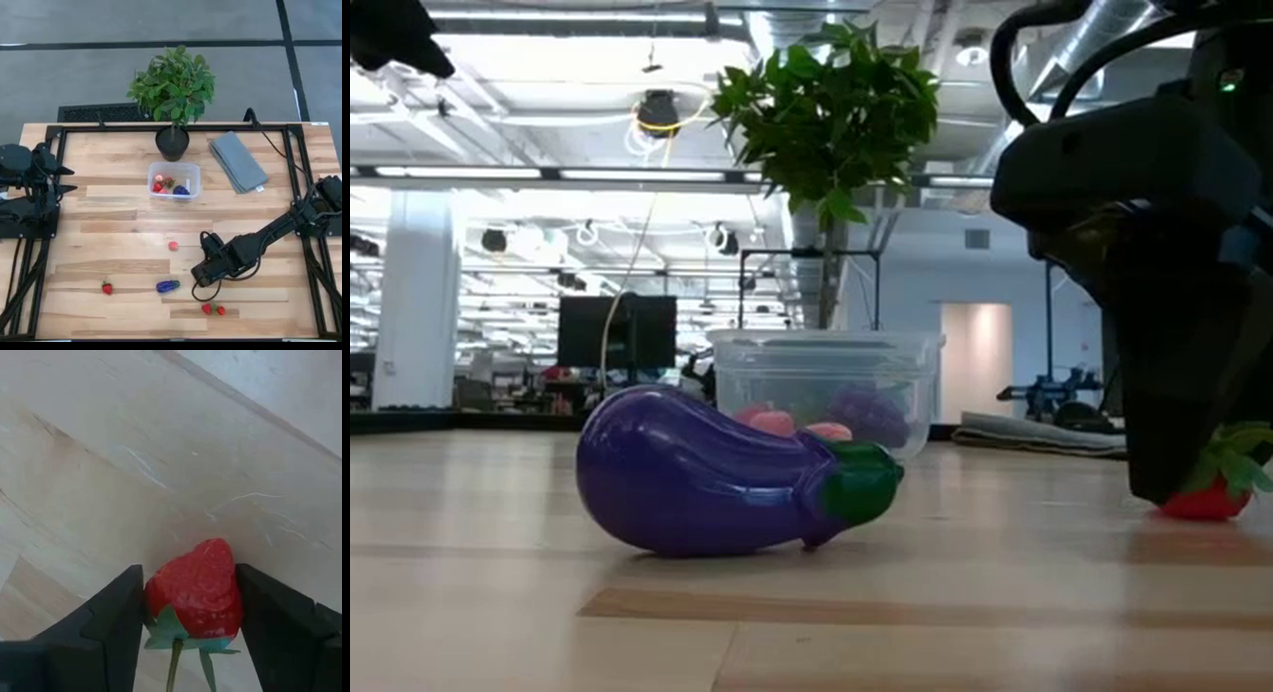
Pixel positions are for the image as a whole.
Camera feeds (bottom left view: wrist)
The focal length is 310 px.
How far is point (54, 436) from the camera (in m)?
0.113
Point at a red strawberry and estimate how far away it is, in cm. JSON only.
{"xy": [195, 587], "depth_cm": 9.0}
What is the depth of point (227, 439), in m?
0.103
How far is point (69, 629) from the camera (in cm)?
6.2
